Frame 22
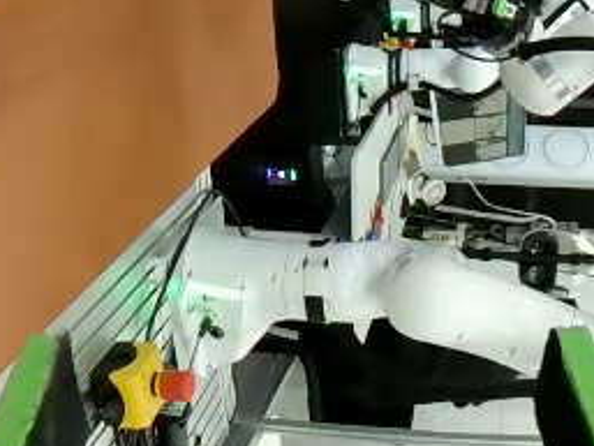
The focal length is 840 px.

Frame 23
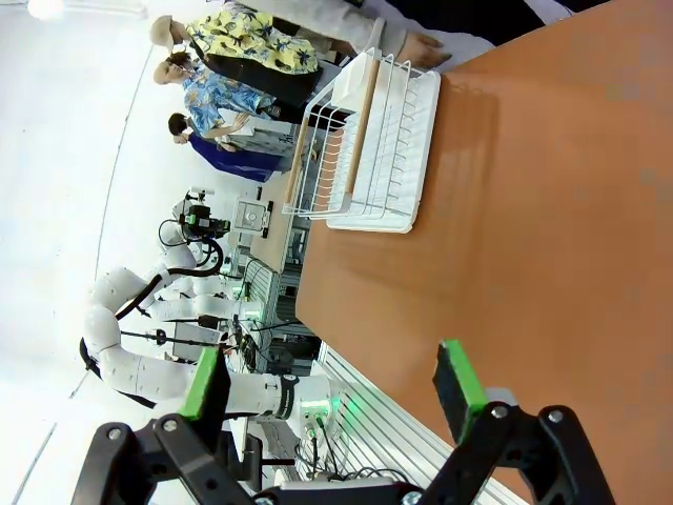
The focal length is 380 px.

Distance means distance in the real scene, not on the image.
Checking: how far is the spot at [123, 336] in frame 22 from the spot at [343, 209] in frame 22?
That's roughly 110 cm.
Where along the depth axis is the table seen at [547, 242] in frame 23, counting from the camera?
Estimated at 39 cm.
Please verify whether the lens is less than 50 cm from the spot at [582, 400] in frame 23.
yes
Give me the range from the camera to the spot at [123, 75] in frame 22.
Depth: 76 cm.
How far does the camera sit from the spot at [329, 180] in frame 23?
109 cm, roughly.
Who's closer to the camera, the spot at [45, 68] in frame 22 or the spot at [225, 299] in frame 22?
Looks like the spot at [45, 68] in frame 22.
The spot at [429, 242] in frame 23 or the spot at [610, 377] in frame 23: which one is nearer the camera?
The closer one is the spot at [610, 377] in frame 23.
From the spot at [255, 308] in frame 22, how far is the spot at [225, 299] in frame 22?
I get 4 cm.
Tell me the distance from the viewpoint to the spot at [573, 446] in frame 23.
Estimated at 8 cm.
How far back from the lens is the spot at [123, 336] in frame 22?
Somewhere near 95 cm.
